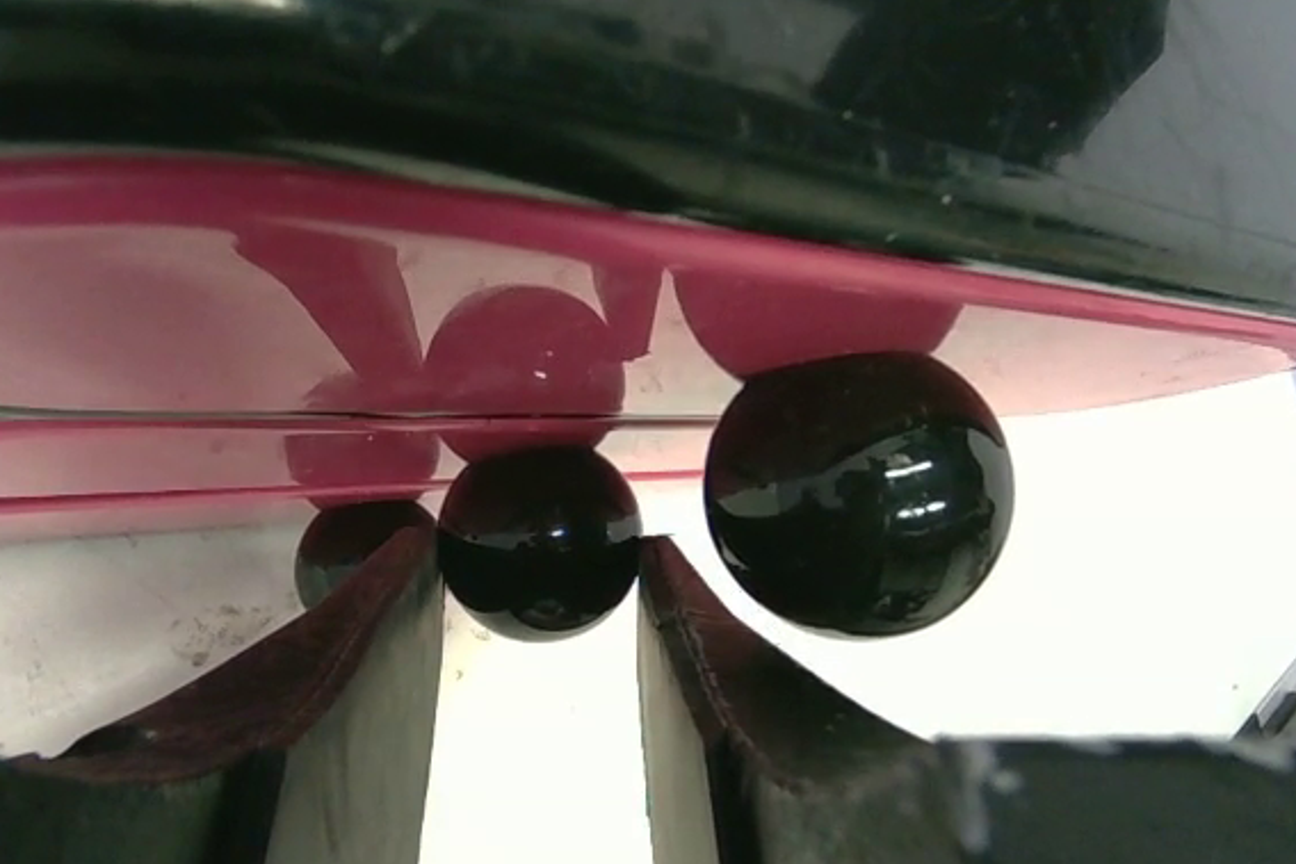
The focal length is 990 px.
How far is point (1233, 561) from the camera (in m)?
0.501
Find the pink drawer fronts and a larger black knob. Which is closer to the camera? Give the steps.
Pink drawer fronts: pixel (295, 299), depth ≈ 6.3 cm
Larger black knob: pixel (859, 488), depth ≈ 8.9 cm
Depths: 6.3 < 8.9
Closer to the camera: pink drawer fronts
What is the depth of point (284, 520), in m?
0.214
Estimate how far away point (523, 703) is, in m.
0.248
